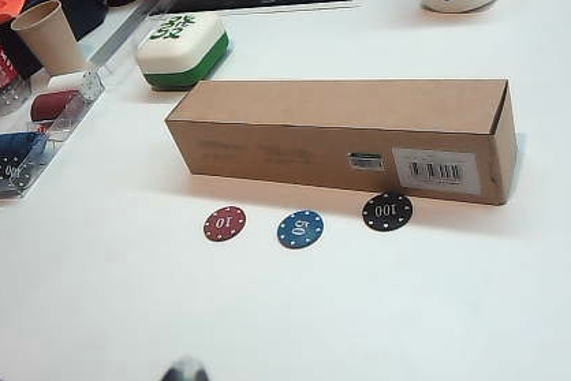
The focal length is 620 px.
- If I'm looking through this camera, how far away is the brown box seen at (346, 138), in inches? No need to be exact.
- about 19 in
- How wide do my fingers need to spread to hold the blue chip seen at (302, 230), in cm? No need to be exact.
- about 4 cm
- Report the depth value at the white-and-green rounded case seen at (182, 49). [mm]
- about 714 mm
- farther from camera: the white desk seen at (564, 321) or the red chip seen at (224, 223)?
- the red chip
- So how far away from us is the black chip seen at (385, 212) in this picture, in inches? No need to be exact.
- about 19 in
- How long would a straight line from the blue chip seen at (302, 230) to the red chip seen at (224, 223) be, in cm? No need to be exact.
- about 7 cm
